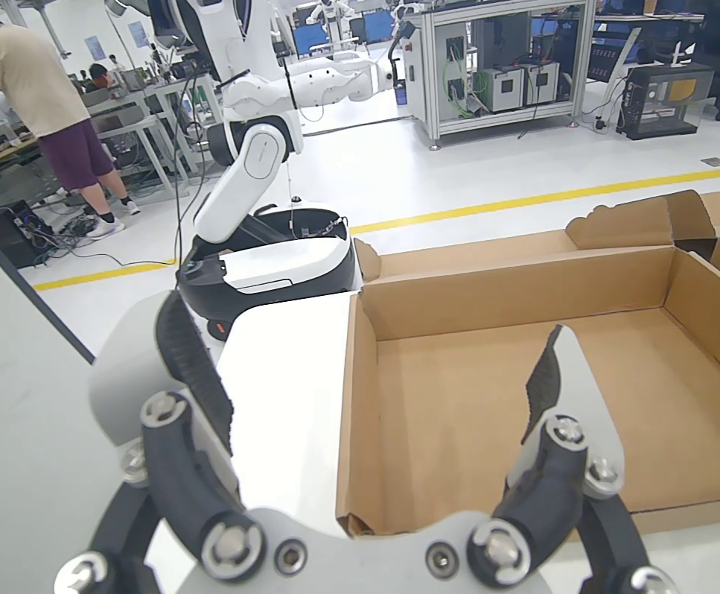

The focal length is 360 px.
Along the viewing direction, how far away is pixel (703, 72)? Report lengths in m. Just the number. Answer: 2.30
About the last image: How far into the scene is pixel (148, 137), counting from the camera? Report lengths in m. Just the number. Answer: 3.32
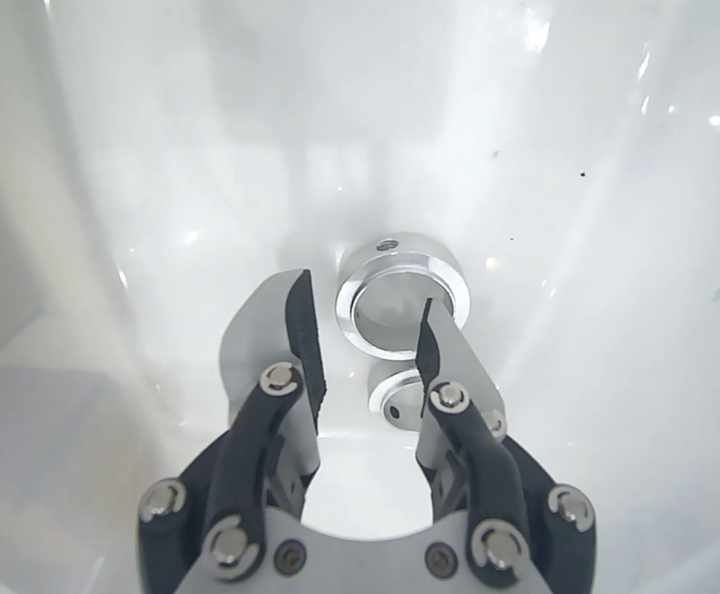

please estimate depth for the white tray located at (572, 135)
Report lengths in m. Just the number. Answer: 0.11
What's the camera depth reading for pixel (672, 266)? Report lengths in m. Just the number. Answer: 0.13
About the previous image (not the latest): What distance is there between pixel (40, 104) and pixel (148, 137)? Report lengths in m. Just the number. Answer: 1.25
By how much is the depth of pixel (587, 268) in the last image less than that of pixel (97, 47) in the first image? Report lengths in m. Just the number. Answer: 3.96
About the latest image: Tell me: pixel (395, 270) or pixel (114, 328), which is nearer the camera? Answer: pixel (395, 270)
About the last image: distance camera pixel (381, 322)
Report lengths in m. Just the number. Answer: 0.14
